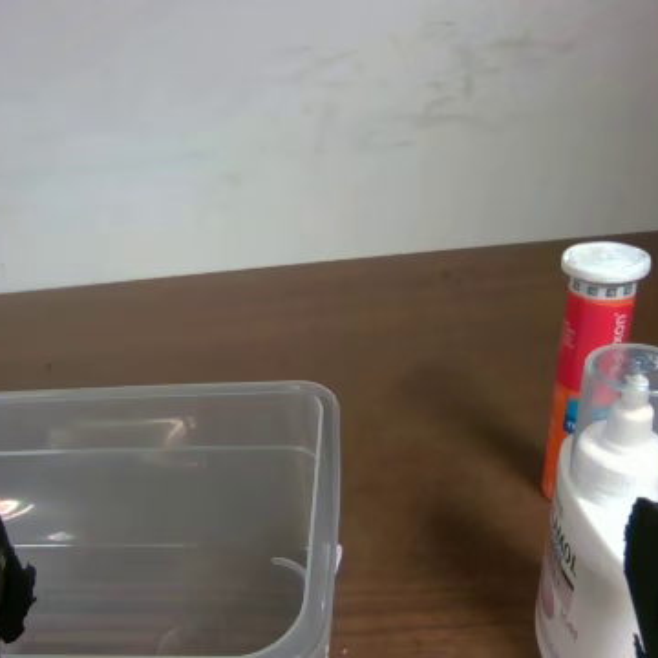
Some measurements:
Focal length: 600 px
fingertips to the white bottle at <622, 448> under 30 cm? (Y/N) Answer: Y
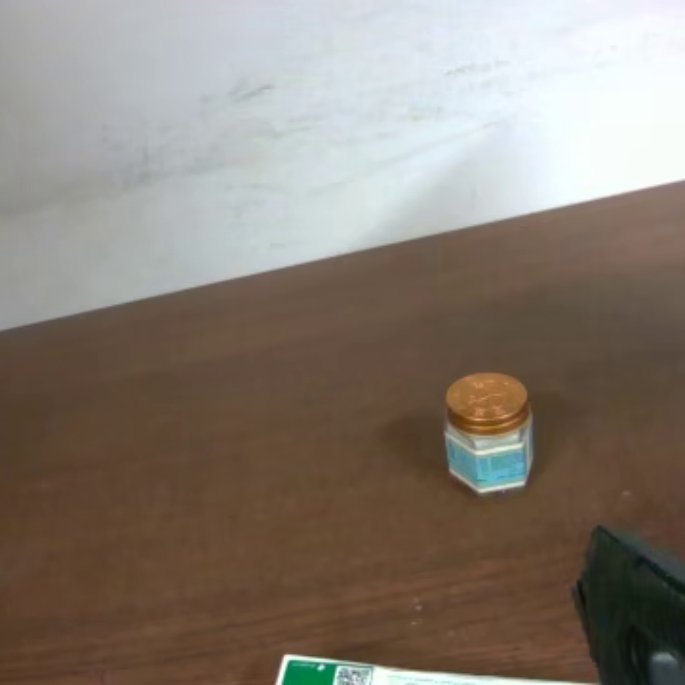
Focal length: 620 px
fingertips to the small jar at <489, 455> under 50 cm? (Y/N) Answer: Y
